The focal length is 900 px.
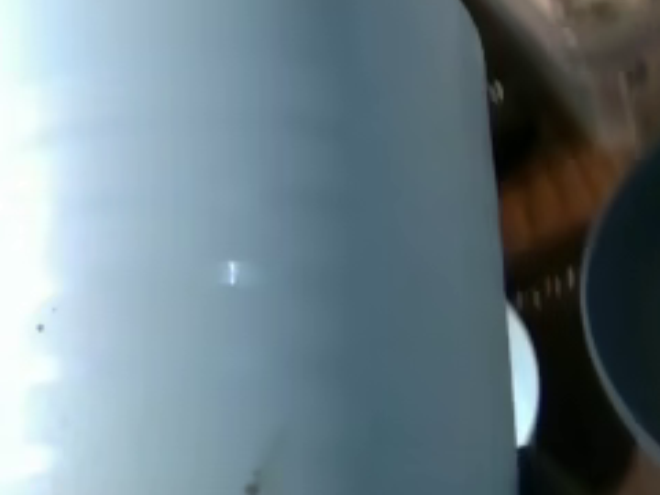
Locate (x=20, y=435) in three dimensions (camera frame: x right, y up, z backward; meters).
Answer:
(-0.027, -0.016, -0.075)

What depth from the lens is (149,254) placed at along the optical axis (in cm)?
7.7

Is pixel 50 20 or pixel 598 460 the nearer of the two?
pixel 50 20

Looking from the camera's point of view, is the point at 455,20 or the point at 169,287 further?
the point at 455,20

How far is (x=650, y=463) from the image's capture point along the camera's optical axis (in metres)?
0.372

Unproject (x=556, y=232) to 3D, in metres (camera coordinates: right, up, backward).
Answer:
(0.105, 0.008, -0.445)

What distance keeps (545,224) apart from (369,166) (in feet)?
1.235

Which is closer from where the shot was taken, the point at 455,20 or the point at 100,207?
the point at 100,207

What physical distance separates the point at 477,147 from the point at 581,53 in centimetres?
29.8

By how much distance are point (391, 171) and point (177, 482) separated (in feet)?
0.117

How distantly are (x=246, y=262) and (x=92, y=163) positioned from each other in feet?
0.055

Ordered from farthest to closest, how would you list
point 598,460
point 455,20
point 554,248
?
point 554,248, point 598,460, point 455,20

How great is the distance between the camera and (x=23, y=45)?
8.4 cm

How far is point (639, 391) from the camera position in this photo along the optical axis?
361mm

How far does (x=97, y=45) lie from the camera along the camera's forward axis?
0.270 ft

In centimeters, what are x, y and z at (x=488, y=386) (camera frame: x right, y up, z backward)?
(1.5, -1.4, -9.3)

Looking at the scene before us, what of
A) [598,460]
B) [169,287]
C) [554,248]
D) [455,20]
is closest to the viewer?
[169,287]

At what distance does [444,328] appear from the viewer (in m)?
0.088

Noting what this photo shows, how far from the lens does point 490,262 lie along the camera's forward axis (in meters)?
0.100

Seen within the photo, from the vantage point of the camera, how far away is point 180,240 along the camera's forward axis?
78 millimetres

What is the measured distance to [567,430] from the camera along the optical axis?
39.1 centimetres

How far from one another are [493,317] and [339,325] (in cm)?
2.4
